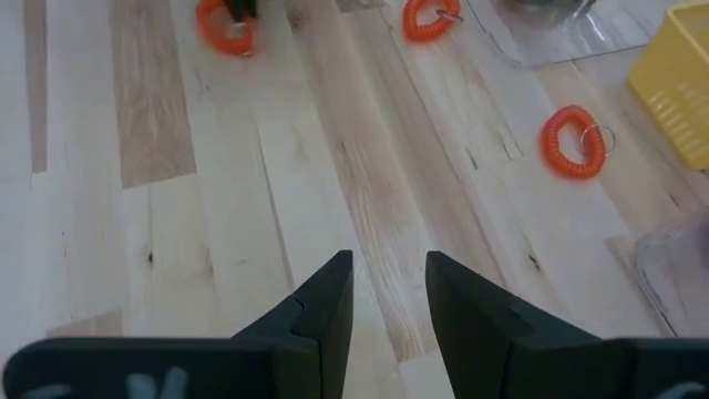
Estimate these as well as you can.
1. What's the grasp width for the red-orange spring keychain at column 572, row 114 in cm? Leave out the unit.
4.9
2. How far away does the red-orange spring keychain at column 572, row 114 sit from the point where this was shot in cm? Leave out the unit.
26.2
3. Now find how far the yellow tray at column 668, row 79 is from the red-orange spring keychain at column 572, row 114. (in cm) Leave out the unit.
6.5
4. How far is the yellow tray at column 668, row 79 from me, looking through this camera in cm? Leave out the unit.
24.9
